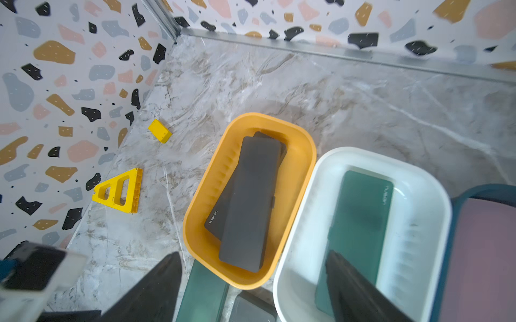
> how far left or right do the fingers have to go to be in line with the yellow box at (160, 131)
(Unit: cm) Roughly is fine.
Left: 23cm
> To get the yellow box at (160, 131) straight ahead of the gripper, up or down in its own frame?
Down
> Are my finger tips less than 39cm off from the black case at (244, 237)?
Yes
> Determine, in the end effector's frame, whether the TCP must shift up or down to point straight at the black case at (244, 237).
Down
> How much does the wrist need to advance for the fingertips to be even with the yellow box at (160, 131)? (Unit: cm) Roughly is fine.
Roughly 36cm
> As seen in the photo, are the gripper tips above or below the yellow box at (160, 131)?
Below
